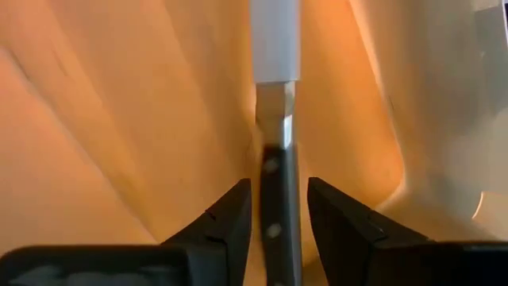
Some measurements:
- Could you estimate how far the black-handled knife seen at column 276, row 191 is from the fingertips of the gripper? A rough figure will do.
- Approximately 1 centimetre.
